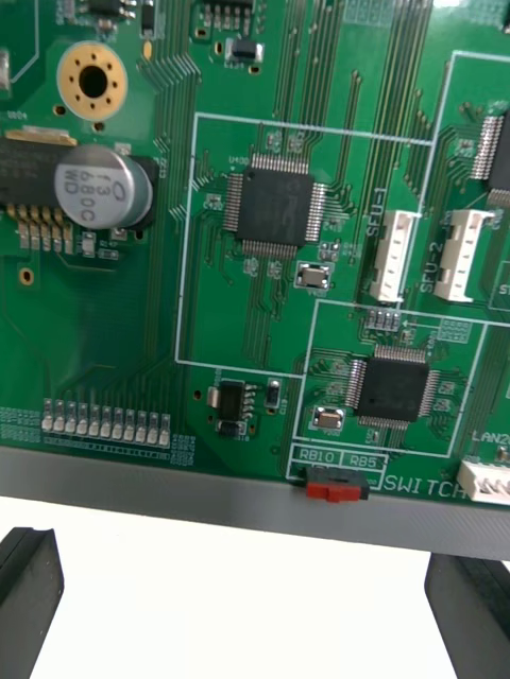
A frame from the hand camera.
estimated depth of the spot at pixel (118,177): 50 mm
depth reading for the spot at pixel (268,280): 63 mm
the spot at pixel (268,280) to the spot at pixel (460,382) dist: 35 mm
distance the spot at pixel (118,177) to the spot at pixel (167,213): 11 mm
